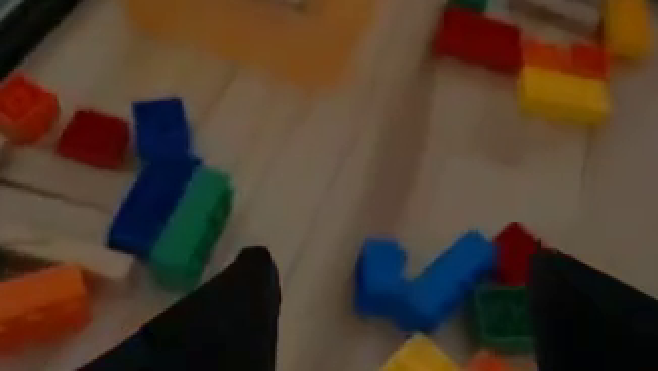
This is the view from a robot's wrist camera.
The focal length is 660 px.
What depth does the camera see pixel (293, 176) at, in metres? Looking through the camera, pixel (293, 176) is about 0.420 m away.
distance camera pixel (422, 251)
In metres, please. From where the picture was taken, pixel (422, 251) is about 0.403 m away.
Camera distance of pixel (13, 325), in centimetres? Pixel (13, 325) has a depth from the camera of 31.7 cm.
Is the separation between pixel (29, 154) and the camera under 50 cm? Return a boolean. true
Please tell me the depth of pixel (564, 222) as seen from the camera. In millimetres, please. In camera coordinates, pixel (564, 222) has a depth of 431 mm.
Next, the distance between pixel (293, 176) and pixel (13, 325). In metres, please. Pixel (13, 325) lies at a distance from pixel (293, 176) of about 0.180 m.
